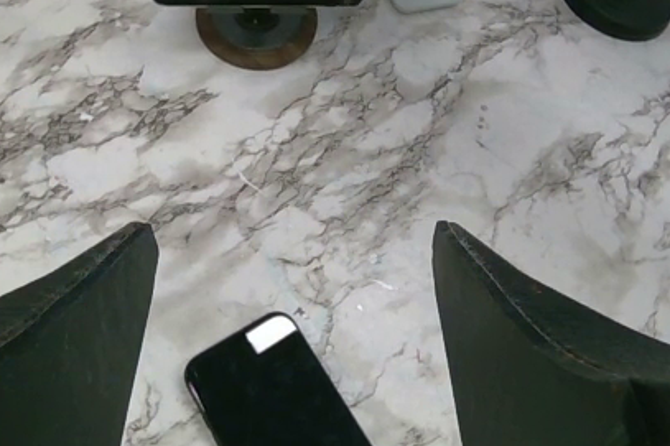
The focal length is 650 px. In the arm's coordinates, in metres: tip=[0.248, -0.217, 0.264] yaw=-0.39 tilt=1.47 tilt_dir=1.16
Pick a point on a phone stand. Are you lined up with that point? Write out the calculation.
Phone stand: pixel (260, 40)
Going straight down, the gripper lands at: (227, 437)
Error right in the image ≈ 0.001 m
Error up in the image ≈ 0.282 m
Image right, in the arm's axes = (cos(yaw), sin(yaw)) = (cos(-0.39), sin(-0.39)) = (0.925, -0.380)
Image up, in the arm's axes = (-sin(yaw), cos(yaw)) = (0.380, 0.925)
Move = error right · image right + error up · image up = 0.001 · (0.925, -0.380) + 0.282 · (0.380, 0.925) = (0.108, 0.260) m
Goal = tip + move = (0.248, -0.217) + (0.108, 0.260) = (0.356, 0.043) m
Distance to move = √(0.108² + 0.260²) = 0.282 m
Lined up (within 0.02 m)? 0.282 ≥ 0.02, so no
